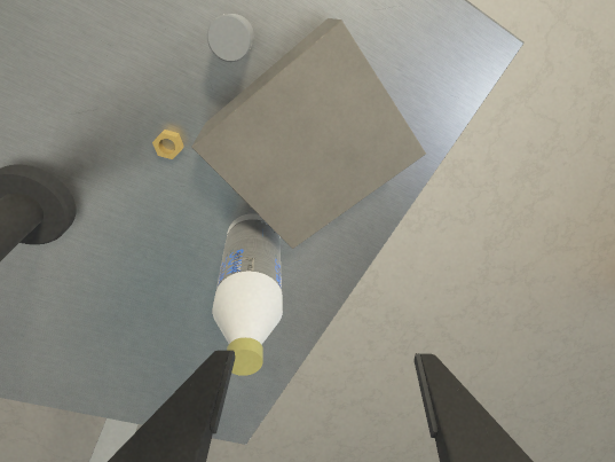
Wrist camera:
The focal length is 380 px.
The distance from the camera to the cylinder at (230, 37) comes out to 309 mm.
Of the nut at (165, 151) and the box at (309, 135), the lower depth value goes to the box.
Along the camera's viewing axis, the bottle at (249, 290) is 344 mm out.
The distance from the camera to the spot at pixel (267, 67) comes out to 383 mm.
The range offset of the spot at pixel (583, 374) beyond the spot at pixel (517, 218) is 547 mm.
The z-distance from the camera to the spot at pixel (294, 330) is 570 mm.
